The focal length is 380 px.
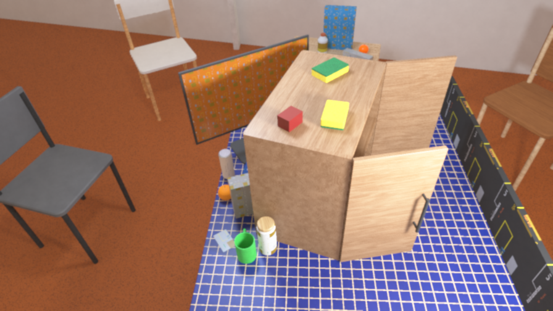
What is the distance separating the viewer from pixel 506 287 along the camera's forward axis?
1220 millimetres

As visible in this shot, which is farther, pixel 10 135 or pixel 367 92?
pixel 10 135

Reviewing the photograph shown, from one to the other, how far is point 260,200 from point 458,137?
0.98 meters

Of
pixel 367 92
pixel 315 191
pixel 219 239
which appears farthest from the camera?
pixel 219 239

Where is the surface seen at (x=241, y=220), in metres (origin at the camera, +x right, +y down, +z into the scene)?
(-0.138, 0.253, 1.463)

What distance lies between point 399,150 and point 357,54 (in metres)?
0.92

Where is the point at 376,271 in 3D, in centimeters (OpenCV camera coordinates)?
(34.1, 39.6, 128.0)

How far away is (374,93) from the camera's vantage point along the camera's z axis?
3.949ft

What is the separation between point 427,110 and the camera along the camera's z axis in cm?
150.3

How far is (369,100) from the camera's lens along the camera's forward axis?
46.36 inches

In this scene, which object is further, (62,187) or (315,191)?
(62,187)

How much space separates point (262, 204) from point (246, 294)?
0.30m

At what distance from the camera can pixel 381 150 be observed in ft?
5.35

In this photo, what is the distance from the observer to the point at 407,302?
1.20 meters

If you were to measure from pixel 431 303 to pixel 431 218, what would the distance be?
34.8 centimetres

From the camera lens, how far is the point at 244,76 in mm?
1500

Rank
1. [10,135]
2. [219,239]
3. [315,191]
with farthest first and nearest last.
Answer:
[10,135], [219,239], [315,191]

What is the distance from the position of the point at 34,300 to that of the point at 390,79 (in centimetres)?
205.8

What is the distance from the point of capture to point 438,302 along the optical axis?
46.98 inches

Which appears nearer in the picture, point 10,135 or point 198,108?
point 198,108

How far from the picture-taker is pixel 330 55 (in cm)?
139.5

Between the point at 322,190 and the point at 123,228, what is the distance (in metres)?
1.62

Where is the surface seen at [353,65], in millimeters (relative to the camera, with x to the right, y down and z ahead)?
(276, -322, 1339)
